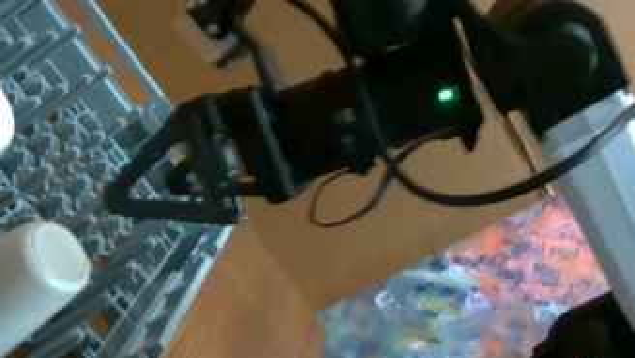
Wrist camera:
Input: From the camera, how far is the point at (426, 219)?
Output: 103.4cm
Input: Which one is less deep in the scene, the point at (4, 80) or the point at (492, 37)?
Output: the point at (492, 37)
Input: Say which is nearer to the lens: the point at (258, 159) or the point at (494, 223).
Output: the point at (258, 159)
